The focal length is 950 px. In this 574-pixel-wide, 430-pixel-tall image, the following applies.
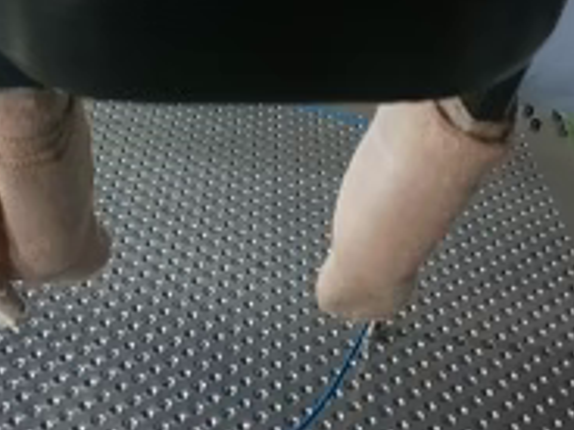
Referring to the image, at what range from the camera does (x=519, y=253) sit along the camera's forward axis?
2.636ft

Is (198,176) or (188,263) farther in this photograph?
(198,176)

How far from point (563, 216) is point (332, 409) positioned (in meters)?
0.344

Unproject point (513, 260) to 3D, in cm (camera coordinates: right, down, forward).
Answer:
(18.0, 3.6, 79.6)

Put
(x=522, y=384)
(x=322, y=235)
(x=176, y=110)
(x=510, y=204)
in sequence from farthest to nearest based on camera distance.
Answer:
(x=176, y=110) → (x=510, y=204) → (x=322, y=235) → (x=522, y=384)

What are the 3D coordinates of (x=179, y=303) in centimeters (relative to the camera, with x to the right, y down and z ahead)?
(-7.8, 6.5, 68.3)

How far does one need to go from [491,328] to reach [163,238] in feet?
0.834

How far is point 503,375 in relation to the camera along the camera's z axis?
2.219 feet

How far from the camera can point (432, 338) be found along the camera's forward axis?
69.7 centimetres

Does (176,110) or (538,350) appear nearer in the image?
(538,350)

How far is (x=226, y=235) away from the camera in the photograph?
0.764m

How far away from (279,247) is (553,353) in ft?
0.700

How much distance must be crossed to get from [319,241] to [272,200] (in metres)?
0.066

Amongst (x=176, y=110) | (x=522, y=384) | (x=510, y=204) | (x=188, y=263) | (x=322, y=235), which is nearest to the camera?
(x=522, y=384)

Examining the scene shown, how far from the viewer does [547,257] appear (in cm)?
80.7

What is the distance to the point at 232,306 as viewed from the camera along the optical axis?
27.19 inches

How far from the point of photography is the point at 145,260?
2.367ft

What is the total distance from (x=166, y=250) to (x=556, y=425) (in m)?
0.301

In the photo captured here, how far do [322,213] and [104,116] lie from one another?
0.796 feet

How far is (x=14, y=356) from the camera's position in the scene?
61.1 cm

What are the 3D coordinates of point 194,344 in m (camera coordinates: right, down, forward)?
(-0.063, 0.089, 0.650)

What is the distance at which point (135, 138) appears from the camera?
0.875m
